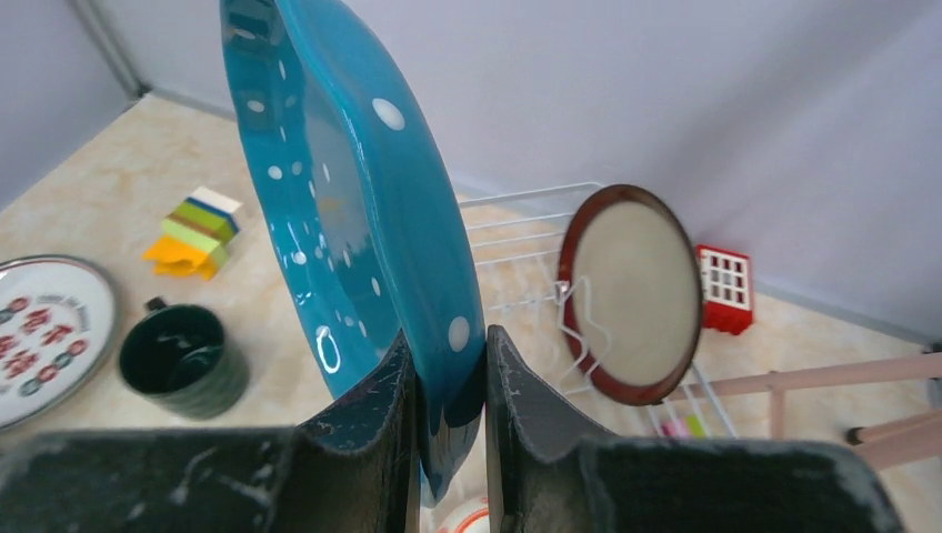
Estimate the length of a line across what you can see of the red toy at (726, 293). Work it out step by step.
True span ≈ 10.4 cm
Edge pixels: (723, 249), (730, 332)
Span in the image = sqrt((730 - 723)^2 + (332 - 249)^2) = 83 px
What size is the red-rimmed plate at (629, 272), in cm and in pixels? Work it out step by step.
True span ≈ 19.9 cm
Edge pixels: (617, 186), (644, 404)
Span in the image = sqrt((644 - 617)^2 + (404 - 186)^2) = 220 px
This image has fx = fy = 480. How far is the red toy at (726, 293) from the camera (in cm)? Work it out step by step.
Distance = focal length * true span / span in the image = 480 * 10.4 / 83 = 60.1 cm
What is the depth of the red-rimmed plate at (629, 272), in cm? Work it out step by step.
Distance = focal length * true span / span in the image = 480 * 19.9 / 220 = 43.4 cm
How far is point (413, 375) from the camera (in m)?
0.10
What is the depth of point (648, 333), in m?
0.42
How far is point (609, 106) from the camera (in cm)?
51.3
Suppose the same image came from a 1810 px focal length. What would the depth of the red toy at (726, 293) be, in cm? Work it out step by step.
Distance = focal length * true span / span in the image = 1810 * 10.4 / 83 = 226.8 cm
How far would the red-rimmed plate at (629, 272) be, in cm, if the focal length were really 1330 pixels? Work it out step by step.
Distance = focal length * true span / span in the image = 1330 * 19.9 / 220 = 120.3 cm
